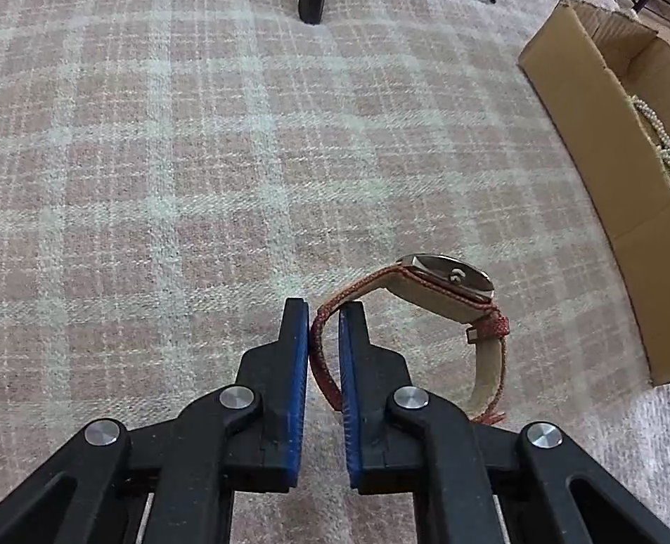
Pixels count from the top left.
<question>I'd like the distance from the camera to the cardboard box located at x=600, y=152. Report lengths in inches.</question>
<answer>8.8</answer>
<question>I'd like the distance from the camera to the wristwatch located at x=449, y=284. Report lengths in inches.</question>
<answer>5.0</answer>
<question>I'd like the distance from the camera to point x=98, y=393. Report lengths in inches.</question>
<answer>5.5</answer>
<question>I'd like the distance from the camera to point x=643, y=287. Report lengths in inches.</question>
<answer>8.4</answer>
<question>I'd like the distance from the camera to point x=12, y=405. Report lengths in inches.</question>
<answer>4.9</answer>
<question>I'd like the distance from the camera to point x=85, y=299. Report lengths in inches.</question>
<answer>5.8</answer>
